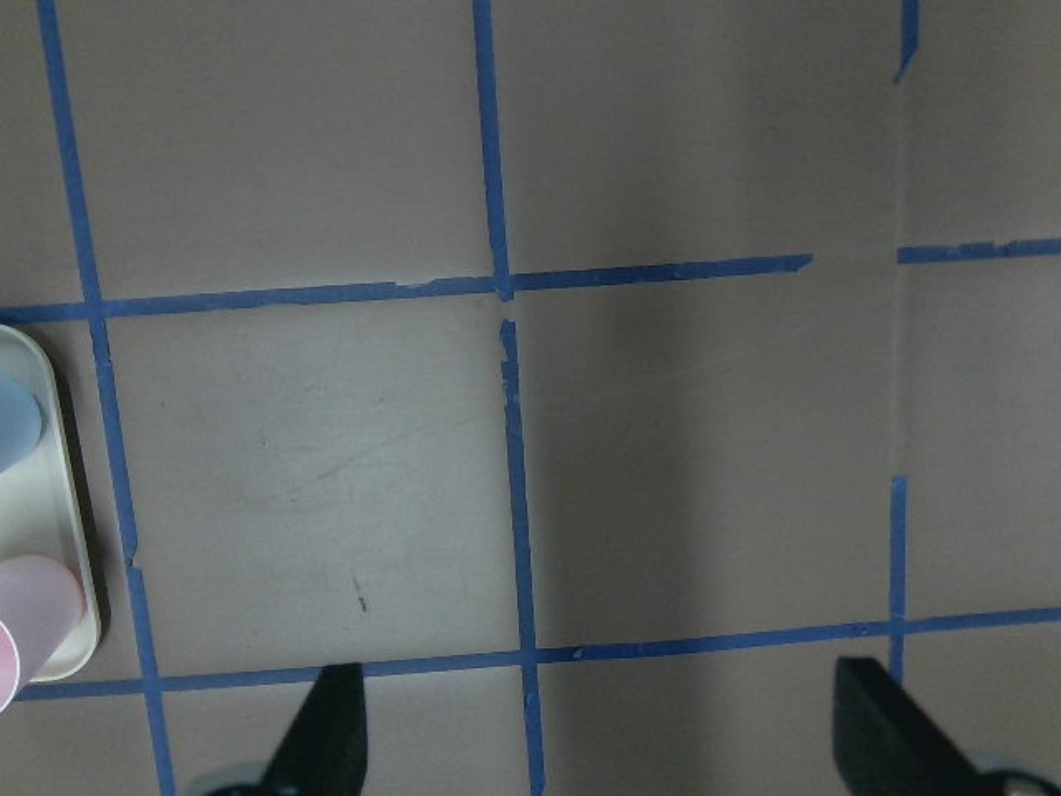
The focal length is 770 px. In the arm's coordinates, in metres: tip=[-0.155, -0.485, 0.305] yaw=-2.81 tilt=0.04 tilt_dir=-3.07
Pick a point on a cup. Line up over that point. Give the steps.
Cup: at (42, 597)
Where the gripper would land: (537, 431)
Offset right in the image ≈ -0.283 m
Offset up in the image ≈ -0.081 m
Image right, in the arm's axes = (cos(yaw), sin(yaw)) = (cos(-2.81), sin(-2.81)) = (-0.946, -0.326)
Image up, in the arm's axes = (-sin(yaw), cos(yaw)) = (0.326, -0.946)
Move = offset right · image right + offset up · image up = -0.283 · (-0.946, -0.326) + (-0.081) · (0.326, -0.946) = (0.241, 0.169) m
Target = tip + move = (-0.155, -0.485) + (0.241, 0.169) = (0.086, -0.316) m
Distance to move = √(0.241² + 0.169²) = 0.294 m
Lined up already (within 0.02 m)? 0.294 ≥ 0.02, so no
